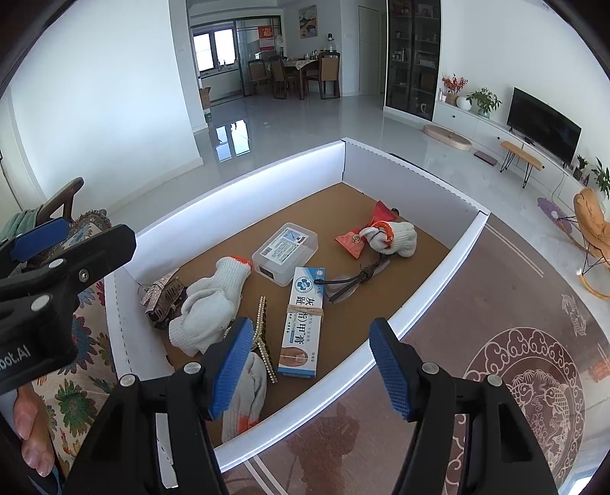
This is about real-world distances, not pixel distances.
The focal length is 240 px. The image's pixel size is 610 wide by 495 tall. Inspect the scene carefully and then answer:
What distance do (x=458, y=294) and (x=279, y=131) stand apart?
2.467m

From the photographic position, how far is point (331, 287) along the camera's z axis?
0.957 feet

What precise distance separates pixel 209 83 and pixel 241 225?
5060 mm

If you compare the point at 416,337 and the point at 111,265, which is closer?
the point at 111,265

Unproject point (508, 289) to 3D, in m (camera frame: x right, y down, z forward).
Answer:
(0.335, 0.047, 0.285)

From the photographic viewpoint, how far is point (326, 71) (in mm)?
2918

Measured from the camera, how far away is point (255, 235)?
38.5 cm

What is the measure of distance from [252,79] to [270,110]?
5.399 ft

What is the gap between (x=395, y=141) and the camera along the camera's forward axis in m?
1.987

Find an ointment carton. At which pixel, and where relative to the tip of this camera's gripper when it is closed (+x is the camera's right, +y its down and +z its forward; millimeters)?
[303,328], offset (-7, 38, 124)

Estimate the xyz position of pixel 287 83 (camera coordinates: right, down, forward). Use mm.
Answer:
(-383, -3195, 3304)

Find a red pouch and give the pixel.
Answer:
[357,238]

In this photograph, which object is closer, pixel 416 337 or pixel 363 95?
pixel 416 337

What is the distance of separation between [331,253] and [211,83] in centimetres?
518.7

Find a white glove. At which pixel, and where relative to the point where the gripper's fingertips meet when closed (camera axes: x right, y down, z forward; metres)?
(202, 312), offset (-0.117, 0.020, 0.103)

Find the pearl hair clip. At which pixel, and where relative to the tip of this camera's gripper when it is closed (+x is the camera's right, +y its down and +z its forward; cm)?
[263,324], offset (-5.5, 3.8, 13.8)

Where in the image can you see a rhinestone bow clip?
[162, 295]

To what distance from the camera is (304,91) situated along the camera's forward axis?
3279 mm

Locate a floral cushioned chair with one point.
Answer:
(76, 381)

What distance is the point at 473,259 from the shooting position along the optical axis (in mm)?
331

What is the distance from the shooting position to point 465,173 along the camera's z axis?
1.600 m

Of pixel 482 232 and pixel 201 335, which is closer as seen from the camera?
pixel 201 335

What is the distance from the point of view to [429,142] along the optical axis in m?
2.008
